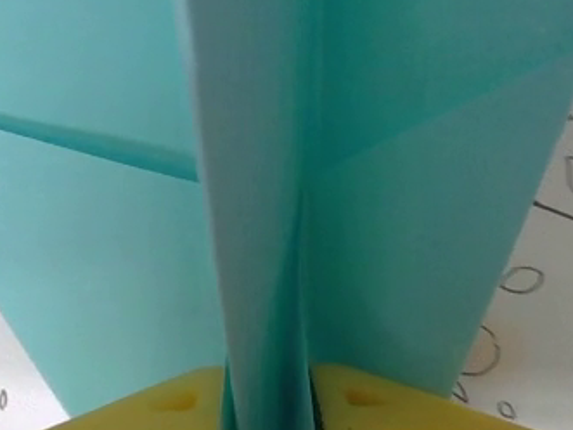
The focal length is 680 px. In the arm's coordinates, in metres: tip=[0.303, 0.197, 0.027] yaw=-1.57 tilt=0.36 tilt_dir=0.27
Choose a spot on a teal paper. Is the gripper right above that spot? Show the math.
Teal paper: at (305, 155)
Spot straight below the gripper: (271, 394)
Gap right in the image ≈ 0.005 m
Gap up in the image ≈ 0.032 m
Image right, in the arm's axes = (cos(yaw), sin(yaw)) = (cos(-1.57), sin(-1.57)) = (0.001, -1.000)
Image up, in the arm's axes = (-sin(yaw), cos(yaw)) = (1.000, 0.001)
Move = gap right * image right + gap up * image up = 0.005 * (0.001, -1.000) + 0.032 * (1.000, 0.001) = (0.032, -0.005) m
Target = tip + move = (0.303, 0.197) + (0.032, -0.005) = (0.335, 0.192) m
Distance to move = sqrt(0.032^2 + (-0.005)^2) = 0.032 m
Lined up (within 0.02 m)? 0.032 >= 0.02, so no
